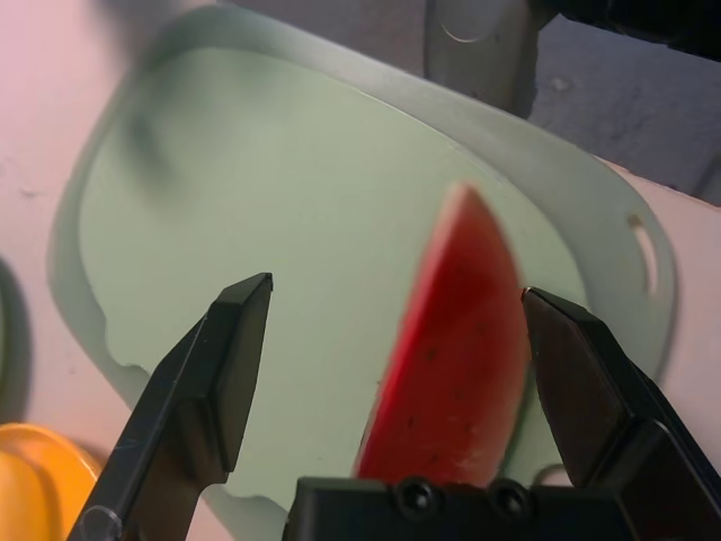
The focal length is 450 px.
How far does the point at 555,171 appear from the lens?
17.9 cm

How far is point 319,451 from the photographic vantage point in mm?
201

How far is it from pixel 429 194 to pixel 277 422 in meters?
0.127

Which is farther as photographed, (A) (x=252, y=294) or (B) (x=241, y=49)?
(B) (x=241, y=49)

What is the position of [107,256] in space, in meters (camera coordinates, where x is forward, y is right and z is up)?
(0.280, -0.159, 0.010)

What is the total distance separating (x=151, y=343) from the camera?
0.249m

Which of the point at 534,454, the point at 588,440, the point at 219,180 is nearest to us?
the point at 588,440

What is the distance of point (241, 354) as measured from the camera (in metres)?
0.097

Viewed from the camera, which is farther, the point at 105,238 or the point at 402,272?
the point at 105,238

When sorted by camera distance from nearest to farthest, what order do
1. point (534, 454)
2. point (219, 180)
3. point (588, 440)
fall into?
point (588, 440) < point (534, 454) < point (219, 180)

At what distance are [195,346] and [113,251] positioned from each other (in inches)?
8.96

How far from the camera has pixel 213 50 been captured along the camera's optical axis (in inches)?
10.70

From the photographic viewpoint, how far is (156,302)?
0.832ft

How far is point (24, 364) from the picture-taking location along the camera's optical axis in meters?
0.300

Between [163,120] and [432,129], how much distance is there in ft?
0.589

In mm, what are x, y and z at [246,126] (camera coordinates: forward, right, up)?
(248, -64, 81)

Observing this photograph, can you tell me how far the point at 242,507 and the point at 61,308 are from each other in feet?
0.613

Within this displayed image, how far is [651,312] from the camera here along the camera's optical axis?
6.28 inches

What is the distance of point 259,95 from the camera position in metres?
0.248

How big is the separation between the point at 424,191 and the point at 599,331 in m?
0.113

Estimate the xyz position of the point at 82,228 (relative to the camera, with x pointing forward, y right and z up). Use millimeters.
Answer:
(298, -187, 30)

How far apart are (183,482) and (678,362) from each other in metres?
0.162
